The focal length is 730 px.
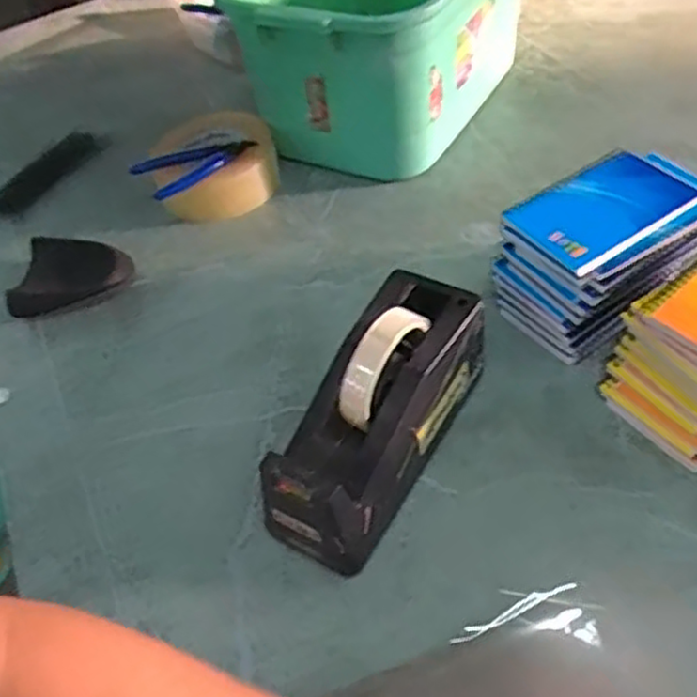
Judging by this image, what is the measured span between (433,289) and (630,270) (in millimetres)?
149

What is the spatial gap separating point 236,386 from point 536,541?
28.1 centimetres

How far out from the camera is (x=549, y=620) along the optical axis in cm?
45.8

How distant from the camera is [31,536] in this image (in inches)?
22.35

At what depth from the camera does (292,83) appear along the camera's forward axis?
0.765 m

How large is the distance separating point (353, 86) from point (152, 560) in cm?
48.7

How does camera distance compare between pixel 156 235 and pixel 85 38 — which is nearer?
pixel 156 235

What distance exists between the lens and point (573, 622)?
0.455m

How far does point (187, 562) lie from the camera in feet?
1.737

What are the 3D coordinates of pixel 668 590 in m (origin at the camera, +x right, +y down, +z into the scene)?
(0.204, 0.154, 0.467)

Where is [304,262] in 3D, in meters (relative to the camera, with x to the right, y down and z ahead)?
(-0.043, -0.086, 0.728)

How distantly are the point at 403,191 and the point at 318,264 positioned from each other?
0.482 feet

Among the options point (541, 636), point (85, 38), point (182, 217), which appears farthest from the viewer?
point (85, 38)

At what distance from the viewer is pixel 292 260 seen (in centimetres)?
73.2

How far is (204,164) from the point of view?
31.48 inches

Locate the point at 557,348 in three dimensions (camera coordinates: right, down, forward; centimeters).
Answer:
(16.9, 0.0, 59.3)

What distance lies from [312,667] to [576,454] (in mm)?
242

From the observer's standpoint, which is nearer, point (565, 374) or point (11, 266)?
point (565, 374)

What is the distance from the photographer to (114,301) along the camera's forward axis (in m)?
0.739

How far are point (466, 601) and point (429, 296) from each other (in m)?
0.222

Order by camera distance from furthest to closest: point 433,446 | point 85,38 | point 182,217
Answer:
1. point 85,38
2. point 182,217
3. point 433,446

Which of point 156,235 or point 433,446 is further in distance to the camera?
point 156,235

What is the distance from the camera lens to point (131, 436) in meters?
0.620
